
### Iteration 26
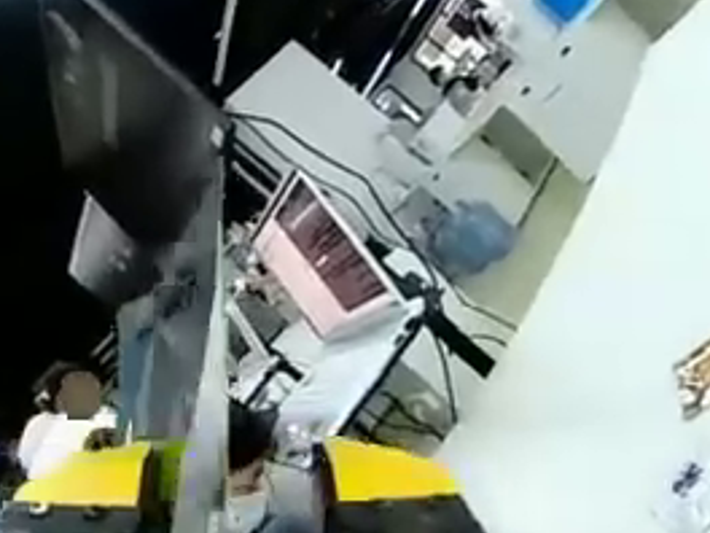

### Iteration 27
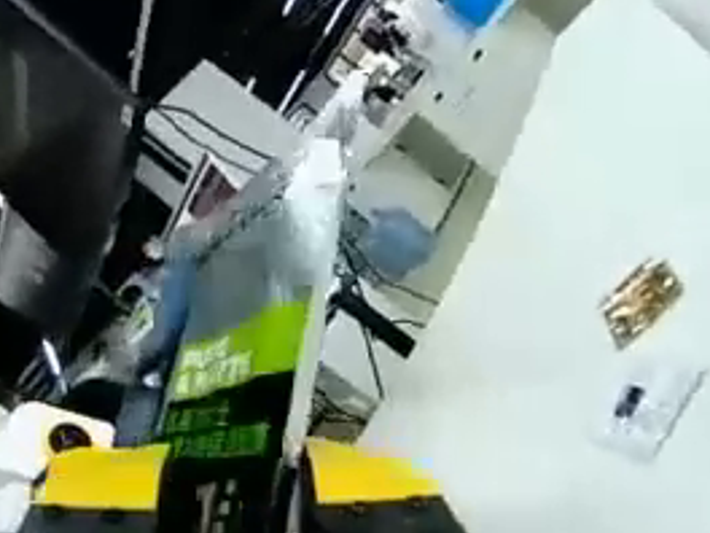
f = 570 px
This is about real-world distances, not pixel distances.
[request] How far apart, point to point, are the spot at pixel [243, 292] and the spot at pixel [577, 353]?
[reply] Roughly 35.1 centimetres.
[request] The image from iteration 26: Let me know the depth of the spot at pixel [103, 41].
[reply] Roughly 57.1 centimetres.
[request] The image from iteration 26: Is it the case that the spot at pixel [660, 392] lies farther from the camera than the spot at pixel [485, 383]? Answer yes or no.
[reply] No.
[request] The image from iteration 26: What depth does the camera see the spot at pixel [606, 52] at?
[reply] Roughly 238.0 centimetres.
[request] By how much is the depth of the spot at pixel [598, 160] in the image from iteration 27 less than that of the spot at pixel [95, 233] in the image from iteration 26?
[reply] 96.1 centimetres.
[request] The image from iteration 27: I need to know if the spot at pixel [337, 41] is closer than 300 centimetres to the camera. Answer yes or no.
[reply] No.
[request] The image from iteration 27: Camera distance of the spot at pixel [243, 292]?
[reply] Roughly 13.2 centimetres.
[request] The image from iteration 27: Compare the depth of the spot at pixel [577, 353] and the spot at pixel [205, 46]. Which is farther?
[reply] The spot at pixel [205, 46].
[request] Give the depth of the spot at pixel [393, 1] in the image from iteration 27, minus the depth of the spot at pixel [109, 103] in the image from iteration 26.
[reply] 449.3 centimetres.
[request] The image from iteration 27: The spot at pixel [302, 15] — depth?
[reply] Roughly 521.5 centimetres.
